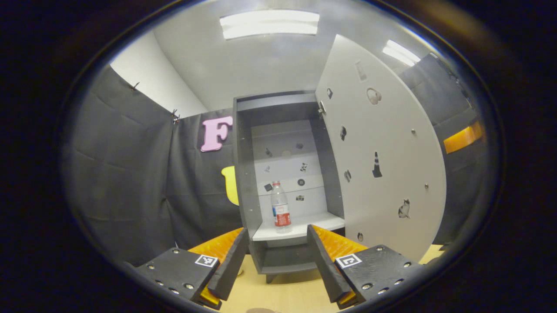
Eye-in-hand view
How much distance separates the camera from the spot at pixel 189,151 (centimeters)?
Approximately 57.1 centimeters.
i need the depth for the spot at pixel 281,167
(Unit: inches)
Maybe 16.0 inches.
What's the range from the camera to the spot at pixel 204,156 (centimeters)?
Somewhere near 56.6 centimeters.
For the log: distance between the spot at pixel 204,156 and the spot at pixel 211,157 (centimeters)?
Estimated: 3.9 centimeters.
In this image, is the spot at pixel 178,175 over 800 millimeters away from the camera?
No
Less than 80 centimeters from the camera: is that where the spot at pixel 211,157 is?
Yes
